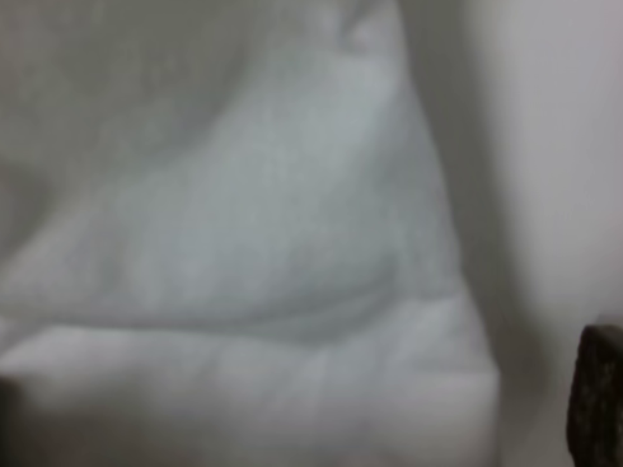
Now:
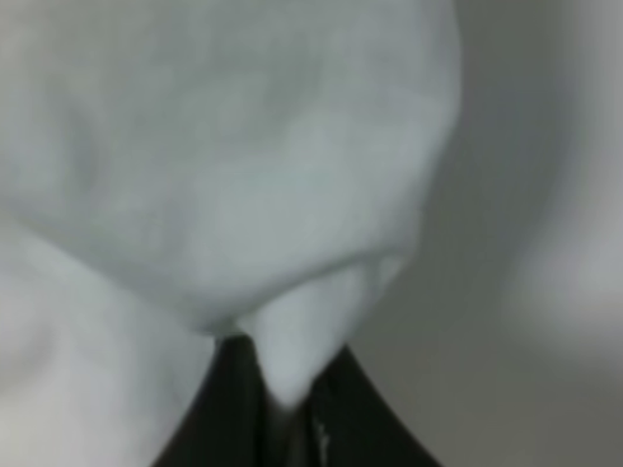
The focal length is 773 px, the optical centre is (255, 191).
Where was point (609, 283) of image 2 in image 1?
out of view
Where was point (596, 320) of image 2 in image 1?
out of view
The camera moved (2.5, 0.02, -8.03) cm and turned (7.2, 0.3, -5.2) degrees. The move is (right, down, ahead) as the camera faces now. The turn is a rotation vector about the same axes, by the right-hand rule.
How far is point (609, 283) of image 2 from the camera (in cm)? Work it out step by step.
Match in image 1: out of view, so can't triangulate
Estimated depth ≈ 19.4 cm
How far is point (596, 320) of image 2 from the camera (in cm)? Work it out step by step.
Match in image 1: out of view, so can't triangulate
Estimated depth ≈ 19.6 cm
